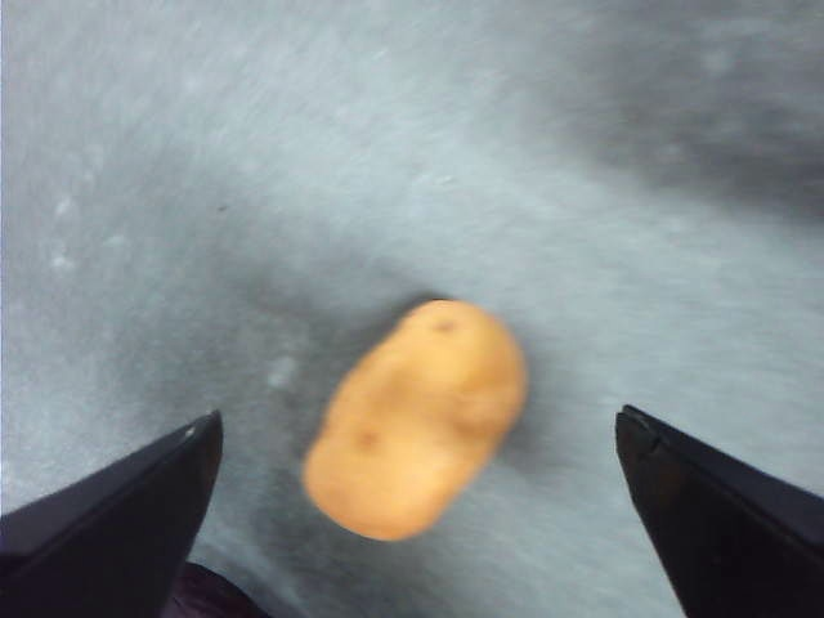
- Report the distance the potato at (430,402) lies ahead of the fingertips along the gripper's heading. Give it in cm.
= 6.6
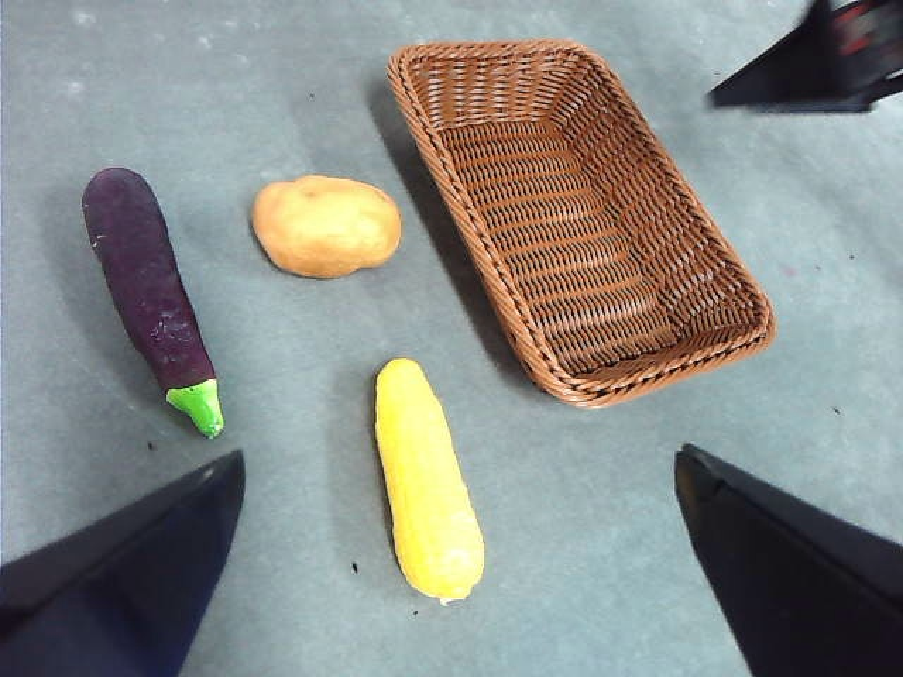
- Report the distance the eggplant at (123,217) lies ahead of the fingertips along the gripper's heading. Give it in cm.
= 24.8
